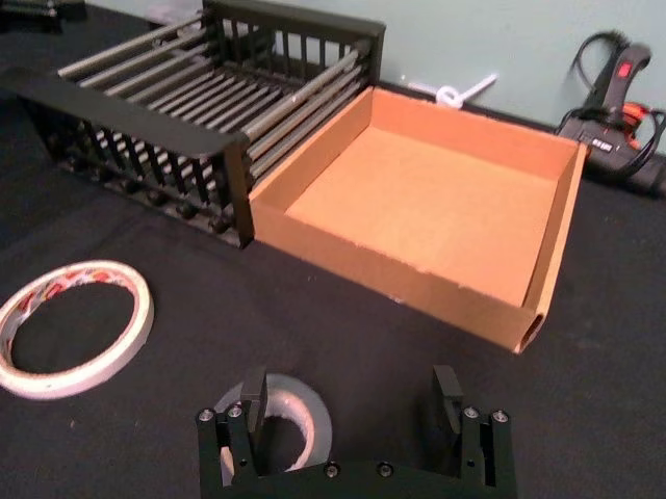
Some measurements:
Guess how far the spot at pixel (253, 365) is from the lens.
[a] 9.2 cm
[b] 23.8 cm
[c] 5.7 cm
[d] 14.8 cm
[b] 23.8 cm

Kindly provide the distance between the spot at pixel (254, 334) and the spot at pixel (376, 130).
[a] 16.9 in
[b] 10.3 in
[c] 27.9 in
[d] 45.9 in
[b] 10.3 in

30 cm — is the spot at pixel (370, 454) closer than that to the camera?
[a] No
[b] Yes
[b] Yes

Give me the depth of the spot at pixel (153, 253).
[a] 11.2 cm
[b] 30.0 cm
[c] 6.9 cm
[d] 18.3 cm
[b] 30.0 cm

